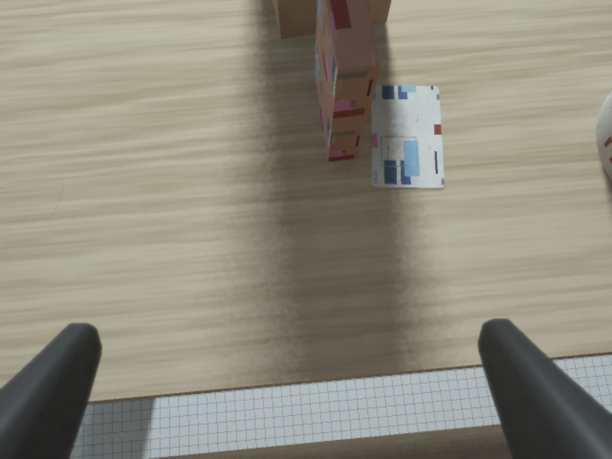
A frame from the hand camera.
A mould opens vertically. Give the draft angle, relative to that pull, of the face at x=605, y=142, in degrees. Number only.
7

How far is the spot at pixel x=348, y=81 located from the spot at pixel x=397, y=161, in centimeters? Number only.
11.8

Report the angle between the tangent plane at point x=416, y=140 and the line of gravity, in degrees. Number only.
90

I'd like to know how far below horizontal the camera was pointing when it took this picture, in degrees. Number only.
74

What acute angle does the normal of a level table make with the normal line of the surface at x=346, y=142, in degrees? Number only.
90

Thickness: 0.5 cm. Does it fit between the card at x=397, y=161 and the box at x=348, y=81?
Yes

